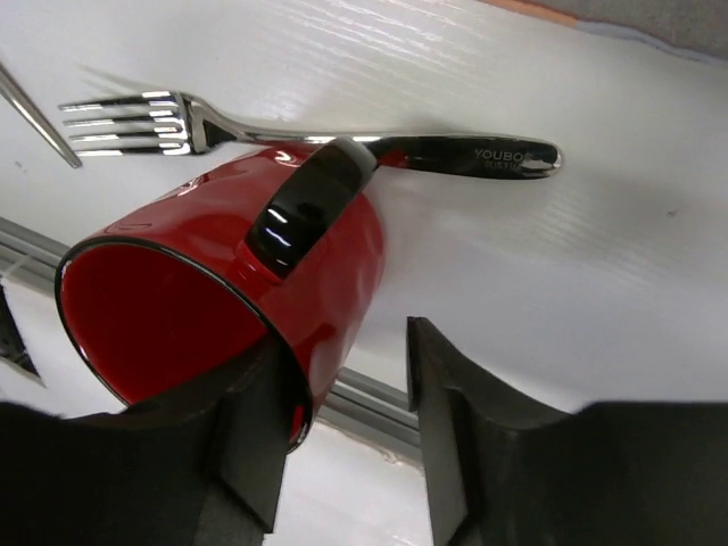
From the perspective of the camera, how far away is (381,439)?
256mm

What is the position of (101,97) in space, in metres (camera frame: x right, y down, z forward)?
(-0.121, -0.076, 0.195)

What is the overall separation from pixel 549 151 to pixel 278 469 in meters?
0.125

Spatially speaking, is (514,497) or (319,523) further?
(319,523)

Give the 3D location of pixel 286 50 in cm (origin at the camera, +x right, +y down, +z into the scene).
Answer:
(-3.1, -7.8, 15.8)

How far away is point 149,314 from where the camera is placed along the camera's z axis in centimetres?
15.8

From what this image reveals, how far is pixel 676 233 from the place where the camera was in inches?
5.86

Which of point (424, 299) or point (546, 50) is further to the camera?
point (424, 299)

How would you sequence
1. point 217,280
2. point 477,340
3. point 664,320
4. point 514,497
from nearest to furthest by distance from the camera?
point 514,497 < point 217,280 < point 664,320 < point 477,340

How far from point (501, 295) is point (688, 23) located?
0.107 meters

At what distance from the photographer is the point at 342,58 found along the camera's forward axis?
153 millimetres

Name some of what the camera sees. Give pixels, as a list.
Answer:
- mug (215,284)

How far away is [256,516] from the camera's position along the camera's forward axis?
3.47 inches

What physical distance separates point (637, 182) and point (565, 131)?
2.9 centimetres

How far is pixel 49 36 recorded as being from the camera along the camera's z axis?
7.36 inches

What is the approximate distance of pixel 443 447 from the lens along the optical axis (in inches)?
2.89

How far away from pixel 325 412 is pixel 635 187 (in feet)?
0.653

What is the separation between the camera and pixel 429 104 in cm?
15.2
